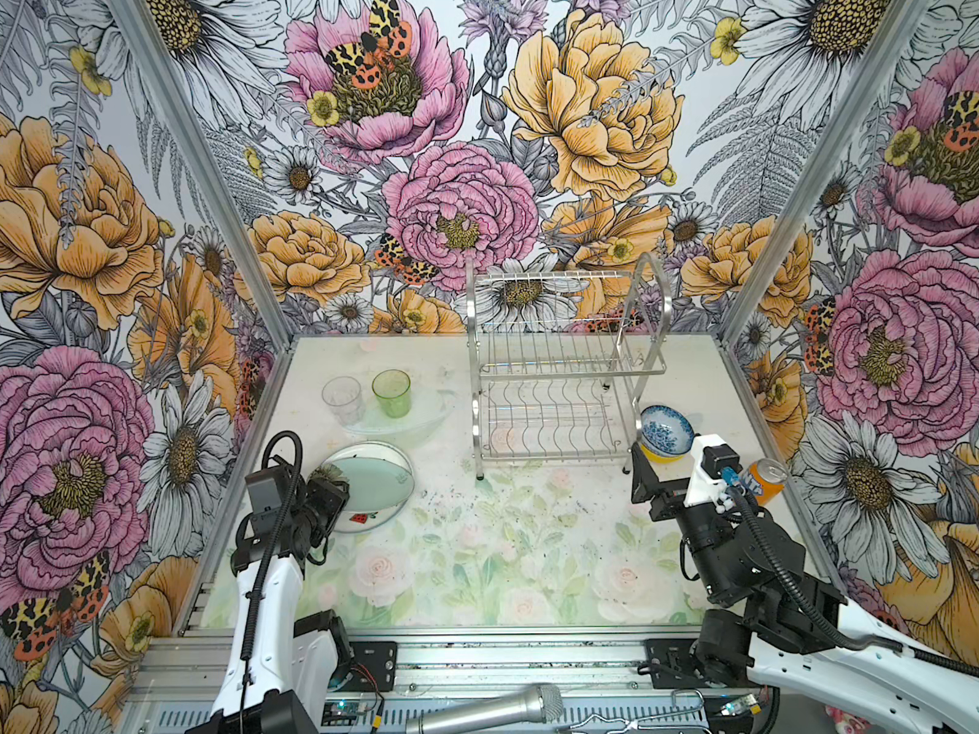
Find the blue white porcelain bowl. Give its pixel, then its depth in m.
(664, 430), 1.006 m
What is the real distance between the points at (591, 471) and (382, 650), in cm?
51.7
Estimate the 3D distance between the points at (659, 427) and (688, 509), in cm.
45.1
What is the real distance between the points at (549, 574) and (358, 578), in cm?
34.7
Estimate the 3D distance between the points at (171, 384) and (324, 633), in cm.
51.8
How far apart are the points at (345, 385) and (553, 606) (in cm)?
61.4
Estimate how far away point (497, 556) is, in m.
0.876
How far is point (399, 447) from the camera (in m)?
1.005
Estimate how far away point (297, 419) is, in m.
1.077
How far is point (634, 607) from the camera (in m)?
0.821
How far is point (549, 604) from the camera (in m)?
0.821
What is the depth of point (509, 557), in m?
0.874
